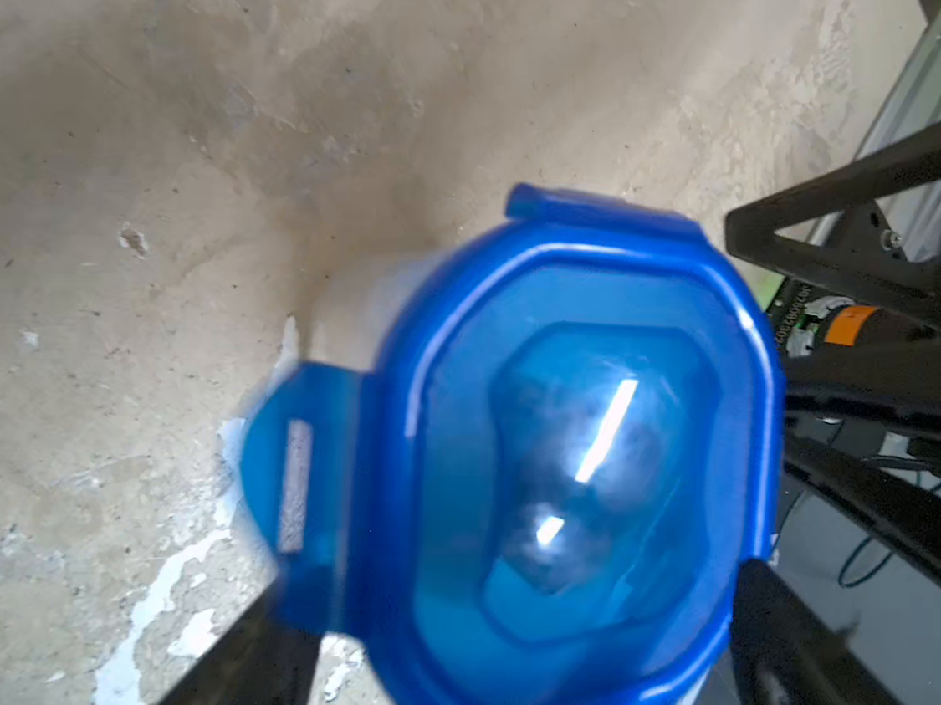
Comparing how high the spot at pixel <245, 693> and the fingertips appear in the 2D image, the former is lower.
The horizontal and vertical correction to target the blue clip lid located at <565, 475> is 0.6 cm to the right and 2.1 cm up.
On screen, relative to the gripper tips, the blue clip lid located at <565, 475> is higher.
